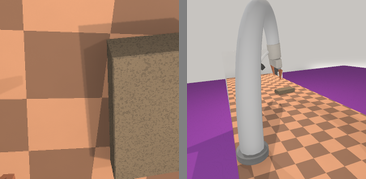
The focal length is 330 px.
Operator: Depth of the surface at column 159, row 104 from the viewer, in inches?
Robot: 8.5
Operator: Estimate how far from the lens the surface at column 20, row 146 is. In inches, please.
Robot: 10.1
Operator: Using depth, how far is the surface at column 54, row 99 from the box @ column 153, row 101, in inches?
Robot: 2.7
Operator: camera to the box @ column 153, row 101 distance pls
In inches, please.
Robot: 8.4
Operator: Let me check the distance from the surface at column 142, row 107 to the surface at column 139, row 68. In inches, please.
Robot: 1.3
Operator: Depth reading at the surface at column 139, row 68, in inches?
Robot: 7.7
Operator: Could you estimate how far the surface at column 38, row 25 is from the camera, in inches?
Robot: 7.7
